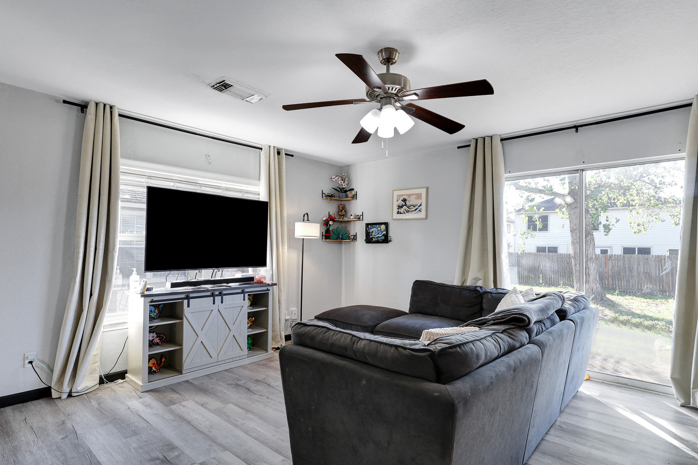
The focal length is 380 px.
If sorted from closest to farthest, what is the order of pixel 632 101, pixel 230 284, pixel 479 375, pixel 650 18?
pixel 479 375 → pixel 650 18 → pixel 632 101 → pixel 230 284

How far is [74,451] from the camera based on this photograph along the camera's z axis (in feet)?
7.53

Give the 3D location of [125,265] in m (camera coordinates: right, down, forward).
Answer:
(-2.12, 0.32, 3.70)

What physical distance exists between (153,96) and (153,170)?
2.92ft

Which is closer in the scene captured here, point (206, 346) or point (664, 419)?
point (664, 419)

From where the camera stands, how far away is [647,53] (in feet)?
7.72

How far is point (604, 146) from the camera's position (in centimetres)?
354

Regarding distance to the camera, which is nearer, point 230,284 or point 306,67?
point 306,67

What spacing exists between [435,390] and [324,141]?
3.55 meters

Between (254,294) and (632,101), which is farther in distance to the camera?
(254,294)

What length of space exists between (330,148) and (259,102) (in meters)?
1.57

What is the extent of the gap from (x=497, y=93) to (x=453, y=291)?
6.49 feet

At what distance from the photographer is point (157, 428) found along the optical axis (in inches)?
101

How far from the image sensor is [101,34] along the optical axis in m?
2.30

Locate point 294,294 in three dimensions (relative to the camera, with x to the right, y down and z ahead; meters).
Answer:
(-0.71, 0.83, 5.05)

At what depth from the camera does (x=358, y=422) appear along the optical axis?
1552mm

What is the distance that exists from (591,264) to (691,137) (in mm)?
1302

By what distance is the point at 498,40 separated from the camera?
2253mm

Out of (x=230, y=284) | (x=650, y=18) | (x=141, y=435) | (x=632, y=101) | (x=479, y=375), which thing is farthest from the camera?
(x=230, y=284)

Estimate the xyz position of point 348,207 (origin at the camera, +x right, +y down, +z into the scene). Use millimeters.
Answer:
(1, -370, 5716)

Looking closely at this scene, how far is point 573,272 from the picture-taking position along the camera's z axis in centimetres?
373

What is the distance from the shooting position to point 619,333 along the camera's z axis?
11.4 ft

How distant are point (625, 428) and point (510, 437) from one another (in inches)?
56.7
